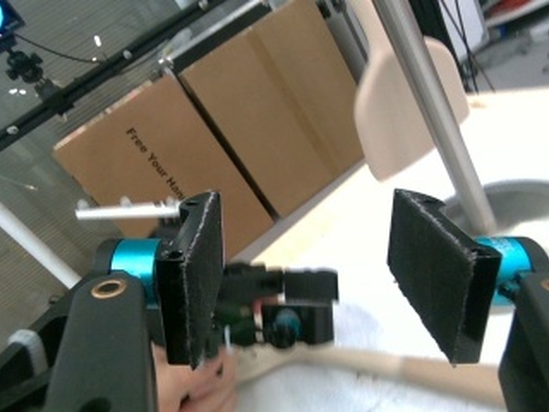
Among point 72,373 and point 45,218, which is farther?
point 45,218

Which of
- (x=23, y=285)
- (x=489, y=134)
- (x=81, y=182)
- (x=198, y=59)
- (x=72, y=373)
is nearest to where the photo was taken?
(x=72, y=373)

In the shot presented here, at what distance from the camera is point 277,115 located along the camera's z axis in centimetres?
186.9

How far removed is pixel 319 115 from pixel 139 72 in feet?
3.958

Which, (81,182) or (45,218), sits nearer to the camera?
(81,182)

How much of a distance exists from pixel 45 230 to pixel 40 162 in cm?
44.1

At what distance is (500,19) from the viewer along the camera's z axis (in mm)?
2292

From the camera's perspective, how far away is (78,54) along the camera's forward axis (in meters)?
2.267

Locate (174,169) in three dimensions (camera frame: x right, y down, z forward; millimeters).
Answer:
(-477, -176, 1766)

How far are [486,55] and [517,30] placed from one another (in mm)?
291

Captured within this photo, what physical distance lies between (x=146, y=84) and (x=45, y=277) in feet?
4.889

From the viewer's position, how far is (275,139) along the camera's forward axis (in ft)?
6.232

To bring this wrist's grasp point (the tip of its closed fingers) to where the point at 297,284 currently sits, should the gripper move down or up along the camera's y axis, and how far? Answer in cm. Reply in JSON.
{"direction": "down", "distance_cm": 4.8}

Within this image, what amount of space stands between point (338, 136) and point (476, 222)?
178.6 cm

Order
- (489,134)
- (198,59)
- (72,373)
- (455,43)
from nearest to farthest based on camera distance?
(72,373) < (489,134) < (198,59) < (455,43)

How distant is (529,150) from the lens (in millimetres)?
360

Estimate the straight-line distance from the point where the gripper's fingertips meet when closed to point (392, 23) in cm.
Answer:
16.1

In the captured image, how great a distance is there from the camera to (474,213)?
279 mm

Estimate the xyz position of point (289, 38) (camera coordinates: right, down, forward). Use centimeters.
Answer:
(7.1, -81.1, 180.0)

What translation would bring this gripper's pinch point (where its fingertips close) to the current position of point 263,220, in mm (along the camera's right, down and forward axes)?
(-67, 70, 1900)

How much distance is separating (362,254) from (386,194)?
10.2cm

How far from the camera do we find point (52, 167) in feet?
7.525

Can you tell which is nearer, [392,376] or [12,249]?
[392,376]

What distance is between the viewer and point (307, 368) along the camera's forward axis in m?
0.298

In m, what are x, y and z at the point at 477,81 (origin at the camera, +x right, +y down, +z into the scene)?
(1.134, -0.694, 2.079)

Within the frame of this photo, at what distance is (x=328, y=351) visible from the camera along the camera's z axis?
28.5 centimetres

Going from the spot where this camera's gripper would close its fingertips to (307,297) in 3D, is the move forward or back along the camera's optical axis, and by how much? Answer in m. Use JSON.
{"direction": "forward", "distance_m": 0.157}
